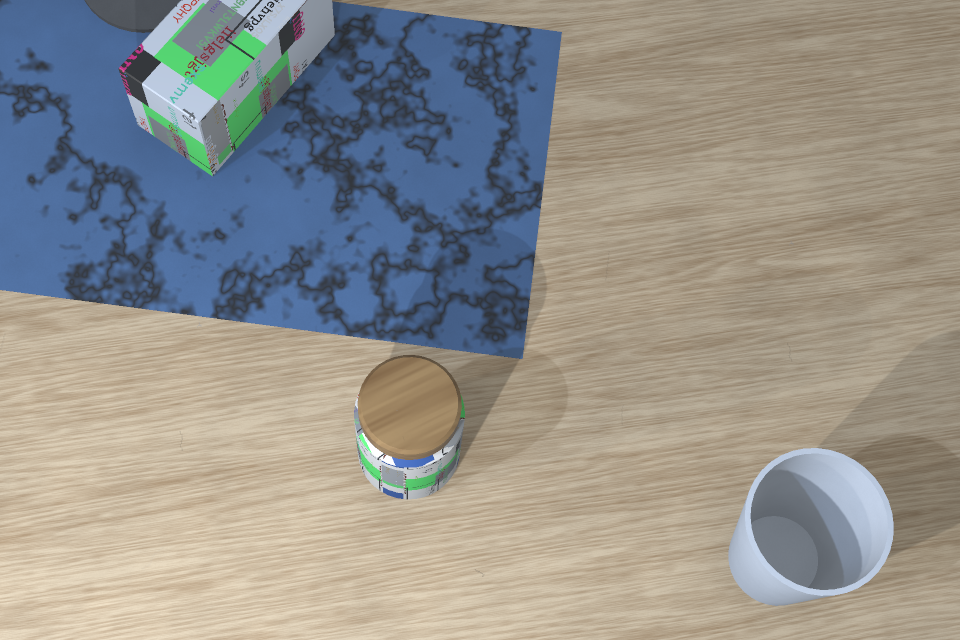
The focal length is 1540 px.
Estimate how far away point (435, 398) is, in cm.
81.7
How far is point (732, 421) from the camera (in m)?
0.92
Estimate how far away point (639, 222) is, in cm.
96.6
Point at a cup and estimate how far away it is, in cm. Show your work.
Position in the image: (810, 529)
Edge pixels: (731, 539), (890, 507)
Size in pixels = sqrt((890 - 731)**2 + (539 - 507)**2) = 162 px
Actual size ~ 8.8 cm
Depth = focal length * actual size / size in pixels = 1540 * 8.8 / 162 = 83.7 cm
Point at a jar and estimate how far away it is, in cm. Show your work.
Position in the image: (409, 426)
Edge pixels: (355, 427), (463, 427)
Size in pixels = 463 - 355 = 108 px
Actual size ~ 5.7 cm
Depth = focal length * actual size / size in pixels = 1540 * 5.7 / 108 = 81.3 cm
